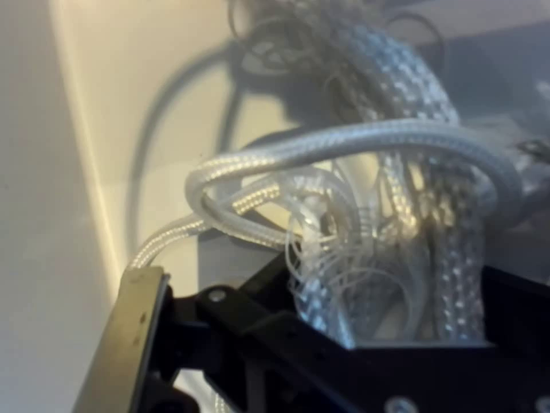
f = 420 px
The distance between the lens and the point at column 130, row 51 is 0.180 meters.
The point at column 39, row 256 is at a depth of 0.170 meters.
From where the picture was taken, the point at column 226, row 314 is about 0.104 meters away.
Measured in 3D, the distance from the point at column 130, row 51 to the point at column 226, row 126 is 0.052 meters.
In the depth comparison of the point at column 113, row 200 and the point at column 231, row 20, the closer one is the point at column 231, row 20.
